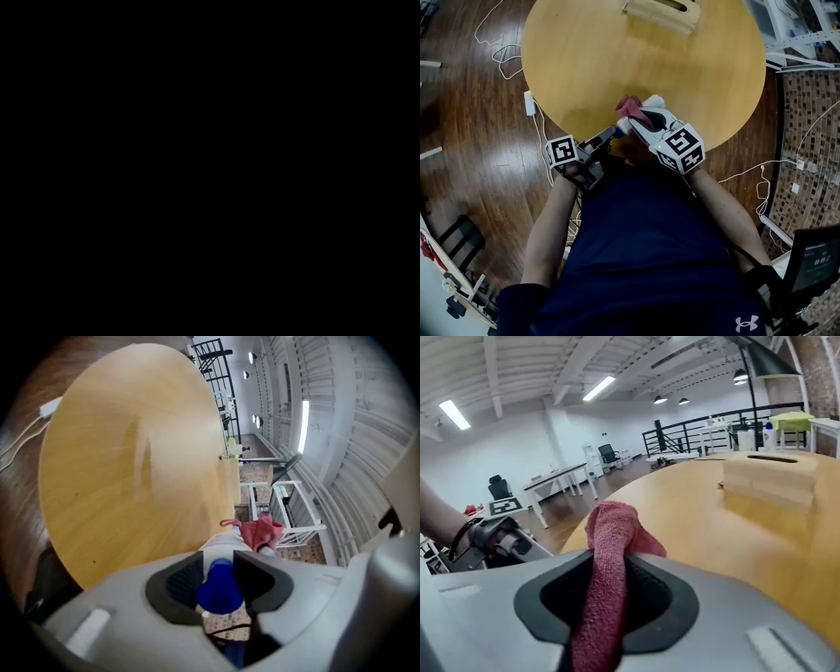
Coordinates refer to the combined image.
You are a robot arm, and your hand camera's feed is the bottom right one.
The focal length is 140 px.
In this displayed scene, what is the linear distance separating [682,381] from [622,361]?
309.2 centimetres

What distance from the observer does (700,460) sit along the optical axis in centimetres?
65.0

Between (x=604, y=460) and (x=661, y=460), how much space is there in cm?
182.2

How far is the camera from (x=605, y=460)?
411.2cm

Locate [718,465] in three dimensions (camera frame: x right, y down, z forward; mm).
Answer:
(373, -145, 513)

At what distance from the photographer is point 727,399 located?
139.47 inches

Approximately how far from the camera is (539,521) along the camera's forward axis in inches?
94.10

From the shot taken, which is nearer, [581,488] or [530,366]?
[530,366]

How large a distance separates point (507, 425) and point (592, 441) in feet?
8.43

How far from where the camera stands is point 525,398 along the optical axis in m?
2.31

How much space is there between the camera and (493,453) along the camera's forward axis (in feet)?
7.55

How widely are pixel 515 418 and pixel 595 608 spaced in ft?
14.53

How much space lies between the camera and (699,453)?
9.798ft

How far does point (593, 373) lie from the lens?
96.80 inches

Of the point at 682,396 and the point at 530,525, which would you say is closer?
the point at 530,525

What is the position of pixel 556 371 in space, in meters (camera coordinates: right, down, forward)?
(-1.534, -2.872, 1.863)
